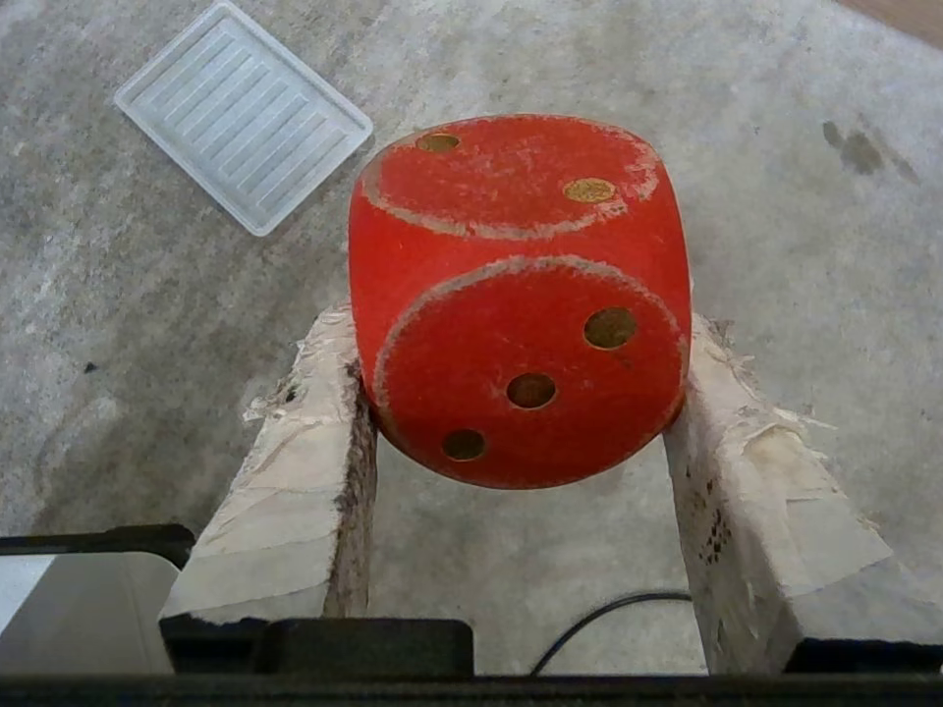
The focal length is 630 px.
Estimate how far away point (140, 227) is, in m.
0.71
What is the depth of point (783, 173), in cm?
66.8
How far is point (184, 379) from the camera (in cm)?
66.7
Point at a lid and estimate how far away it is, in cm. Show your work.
Location: (245, 113)
Endpoints: (186, 172), (297, 57)
Span in pixels = √((297 − 186)² + (172 − 57)²) = 160 px
Actual span ≈ 18.6 cm
Depth = focal length × actual span ÷ span in pixels = 630 × 18.6 ÷ 160 = 73.2 cm
